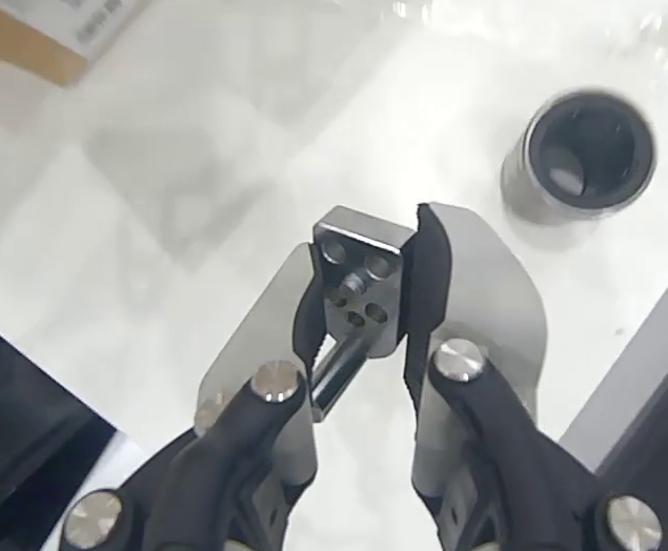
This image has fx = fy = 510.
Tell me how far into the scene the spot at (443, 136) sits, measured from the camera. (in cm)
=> It's about 26.1 centimetres away.
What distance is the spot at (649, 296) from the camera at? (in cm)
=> 24.2 centimetres from the camera.
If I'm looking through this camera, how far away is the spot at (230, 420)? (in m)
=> Maybe 0.082 metres.
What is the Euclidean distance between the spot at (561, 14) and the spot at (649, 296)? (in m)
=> I'd say 0.155 metres.
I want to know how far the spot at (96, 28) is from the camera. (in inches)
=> The depth is 11.0 inches.
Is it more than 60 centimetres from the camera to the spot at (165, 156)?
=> No.
